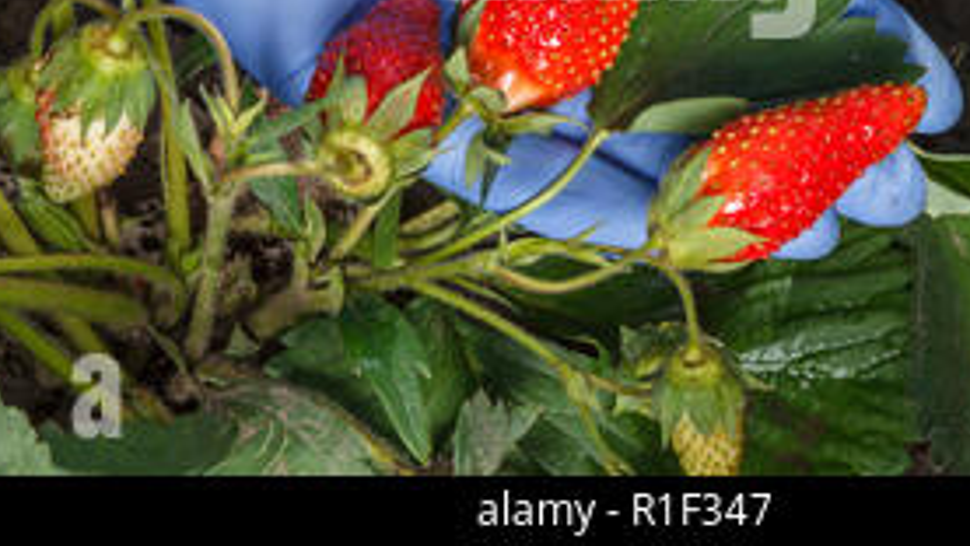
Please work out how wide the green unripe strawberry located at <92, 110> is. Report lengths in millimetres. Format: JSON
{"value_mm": 17}
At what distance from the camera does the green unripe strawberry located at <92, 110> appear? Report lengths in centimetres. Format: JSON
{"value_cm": 35.5}
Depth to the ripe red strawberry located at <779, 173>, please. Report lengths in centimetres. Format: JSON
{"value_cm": 37.9}
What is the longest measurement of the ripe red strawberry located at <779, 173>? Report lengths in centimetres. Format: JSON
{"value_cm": 4.9}
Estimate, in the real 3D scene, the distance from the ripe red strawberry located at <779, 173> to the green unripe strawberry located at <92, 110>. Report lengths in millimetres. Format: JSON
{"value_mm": 108}
